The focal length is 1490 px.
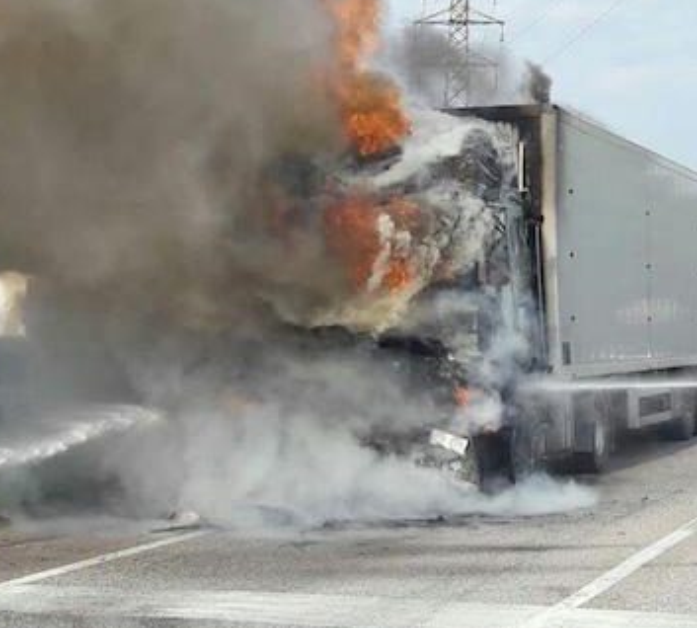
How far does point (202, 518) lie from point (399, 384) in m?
2.03

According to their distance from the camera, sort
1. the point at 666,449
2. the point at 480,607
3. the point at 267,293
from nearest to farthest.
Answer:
1. the point at 480,607
2. the point at 267,293
3. the point at 666,449

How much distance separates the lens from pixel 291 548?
34.6 ft

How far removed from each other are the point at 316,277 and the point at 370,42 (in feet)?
6.55

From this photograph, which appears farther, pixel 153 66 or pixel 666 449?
pixel 666 449

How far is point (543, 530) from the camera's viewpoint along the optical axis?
1151cm

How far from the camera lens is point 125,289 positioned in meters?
12.3

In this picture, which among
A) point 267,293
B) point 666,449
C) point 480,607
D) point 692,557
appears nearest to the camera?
point 480,607

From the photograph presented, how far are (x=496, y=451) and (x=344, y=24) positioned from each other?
394cm

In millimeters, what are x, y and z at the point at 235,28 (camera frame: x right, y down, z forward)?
(-870, -2200, 11479)

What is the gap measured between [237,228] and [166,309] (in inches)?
41.6

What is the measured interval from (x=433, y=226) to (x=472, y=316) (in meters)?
0.88

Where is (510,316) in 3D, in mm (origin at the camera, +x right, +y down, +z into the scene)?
(1409, 26, 13135)

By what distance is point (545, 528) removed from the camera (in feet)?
38.1

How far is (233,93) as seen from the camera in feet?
38.0

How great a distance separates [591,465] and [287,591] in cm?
805

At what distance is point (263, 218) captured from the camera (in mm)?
11987

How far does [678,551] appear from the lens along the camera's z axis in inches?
409

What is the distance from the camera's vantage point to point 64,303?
42.4 ft

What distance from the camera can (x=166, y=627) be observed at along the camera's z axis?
767cm

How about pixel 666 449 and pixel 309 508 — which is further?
pixel 666 449

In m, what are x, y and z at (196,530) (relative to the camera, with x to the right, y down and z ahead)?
(-1.18, 1.68, 11.50)

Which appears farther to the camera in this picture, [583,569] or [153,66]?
[153,66]
